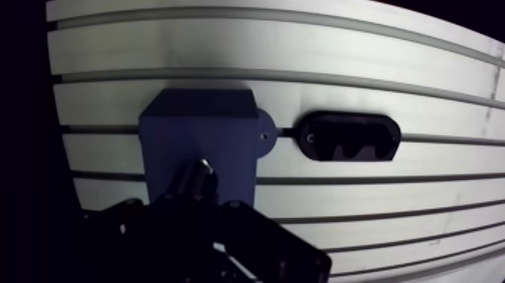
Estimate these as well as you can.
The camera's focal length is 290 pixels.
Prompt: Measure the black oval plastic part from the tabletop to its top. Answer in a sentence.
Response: Its top is 0.038 metres up.

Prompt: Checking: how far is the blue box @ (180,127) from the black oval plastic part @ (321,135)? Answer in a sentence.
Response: It comes to 0.126 metres.

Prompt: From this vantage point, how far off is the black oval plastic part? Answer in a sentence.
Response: It's roughly 0.243 metres from the lens.

